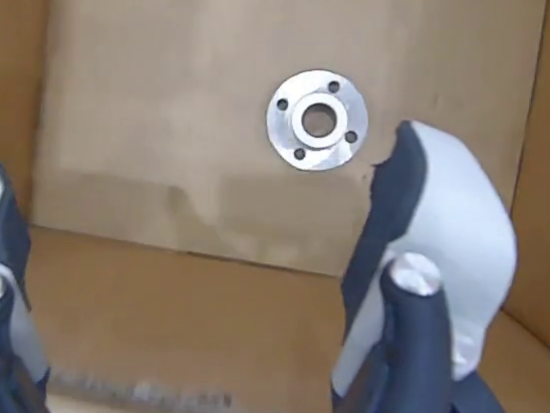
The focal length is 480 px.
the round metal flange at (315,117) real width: 5.8cm.
